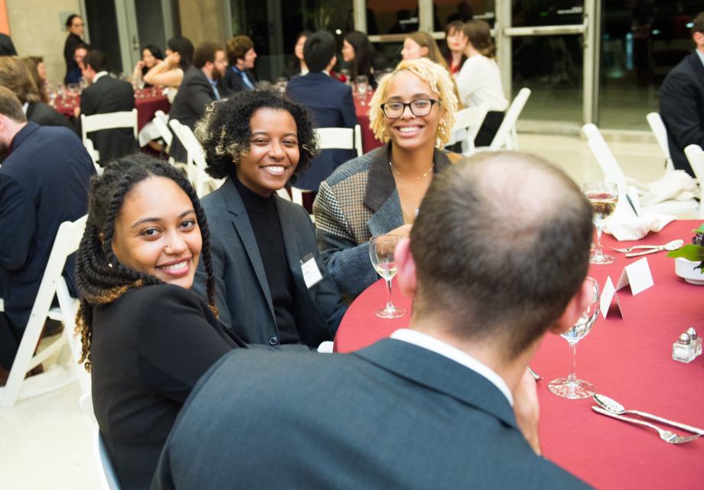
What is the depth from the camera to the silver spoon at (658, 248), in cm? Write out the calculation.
Edges: (626, 252), (684, 244)
Physical size across the line of sight ≈ 18.5 cm
Size in pixels = √((684 − 626)² + (252 − 244)²) = 59 px
Focal length ≈ 760 px
Depth = focal length × physical size / size in pixels = 760 × 18.5 / 59 = 238.3 cm
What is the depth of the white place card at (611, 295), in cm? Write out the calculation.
Edges: (608, 276), (619, 318)
Physical size across the line of sight ≈ 11.0 cm
Size in pixels = √((619 − 608)² + (318 − 276)²) = 43 px
Depth = focal length × physical size / size in pixels = 760 × 11.0 / 43 = 194.4 cm
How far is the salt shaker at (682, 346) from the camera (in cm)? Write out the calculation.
Edges: (684, 333), (684, 363)
Physical size across the line of sight ≈ 6.5 cm
Size in pixels = 363 − 333 = 30 px
Depth = focal length × physical size / size in pixels = 760 × 6.5 / 30 = 164.7 cm
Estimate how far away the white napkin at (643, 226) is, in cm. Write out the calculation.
Edges: (605, 220), (674, 220)
Physical size across the line of sight ≈ 22.6 cm
Size in pixels = 674 − 605 = 69 px
Depth = focal length × physical size / size in pixels = 760 × 22.6 / 69 = 248.9 cm
